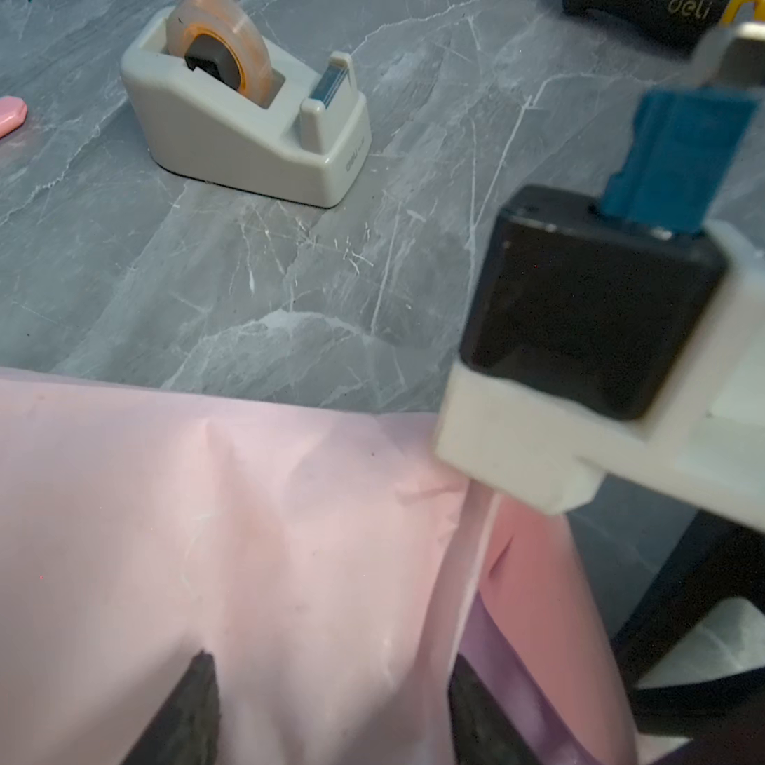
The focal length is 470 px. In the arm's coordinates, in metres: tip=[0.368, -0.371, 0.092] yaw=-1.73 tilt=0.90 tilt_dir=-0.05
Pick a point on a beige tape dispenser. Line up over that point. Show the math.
Beige tape dispenser: at (256, 124)
Spot straight below the gripper: (326, 685)
Error right in the image ~ -0.037 m
Error up in the image ~ 0.214 m
Image right, in the arm's axes = (cos(yaw), sin(yaw)) = (cos(-1.73), sin(-1.73)) = (-0.159, -0.987)
Image up, in the arm's axes = (-sin(yaw), cos(yaw)) = (0.987, -0.159)
Move = error right * image right + error up * image up = -0.037 * (-0.159, -0.987) + 0.214 * (0.987, -0.159) = (0.217, 0.002) m
Target = tip + move = (0.368, -0.371) + (0.217, 0.002) = (0.585, -0.369) m
Length of the move = sqrt(0.217**2 + 0.002**2) = 0.217 m
Already lined up (within 0.02 m)? 0.217 >= 0.02, so no
